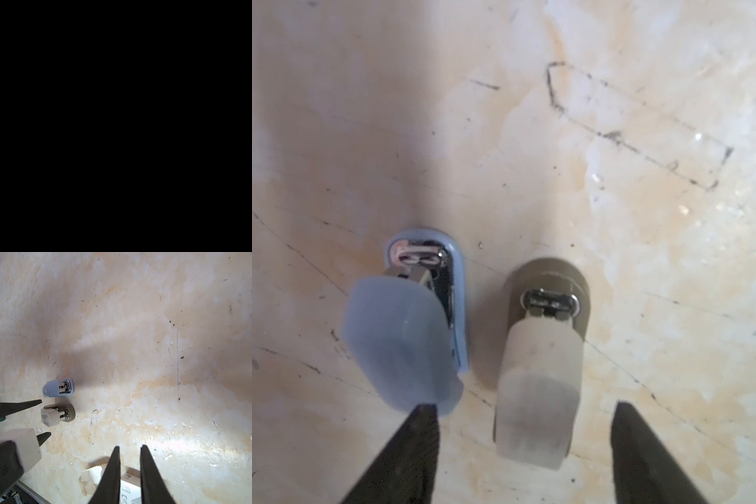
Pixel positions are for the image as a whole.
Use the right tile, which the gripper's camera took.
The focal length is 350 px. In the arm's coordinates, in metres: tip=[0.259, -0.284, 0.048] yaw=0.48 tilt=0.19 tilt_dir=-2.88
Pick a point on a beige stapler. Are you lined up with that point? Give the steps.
Beige stapler: pixel (538, 359)
Going straight down, the gripper lands at: (521, 421)
Error right in the image ≈ 0.004 m
Error up in the image ≈ 0.018 m
Image right, in the arm's axes = (cos(yaw), sin(yaw)) = (cos(0.48), sin(0.48)) = (0.887, 0.462)
Image up, in the arm's axes = (-sin(yaw), cos(yaw)) = (-0.462, 0.887)
Move = error right × image right + error up × image up = 0.004 × (0.887, 0.462) + 0.018 × (-0.462, 0.887) = (-0.005, 0.018) m
Goal = tip + move = (0.259, -0.284) + (-0.005, 0.018) = (0.254, -0.266) m
Distance to move = √((-0.005)² + 0.018²) = 0.019 m
Lined up (within 0.02 m)? 0.019 < 0.02, so yes
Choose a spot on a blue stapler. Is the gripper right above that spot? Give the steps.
Blue stapler: pixel (402, 328)
Going straight down, the gripper lands at: (521, 421)
Error right in the image ≈ -0.032 m
Error up in the image ≈ 0.022 m
Image right, in the arm's axes = (cos(yaw), sin(yaw)) = (cos(0.48), sin(0.48)) = (0.887, 0.462)
Image up, in the arm's axes = (-sin(yaw), cos(yaw)) = (-0.462, 0.887)
Move = error right × image right + error up × image up = -0.032 × (0.887, 0.462) + 0.022 × (-0.462, 0.887) = (-0.039, 0.005) m
Goal = tip + move = (0.259, -0.284) + (-0.039, 0.005) = (0.220, -0.279) m
Distance to move = √((-0.039)² + 0.005²) = 0.039 m
Lined up (within 0.02 m)? 0.039 ≥ 0.02, so no
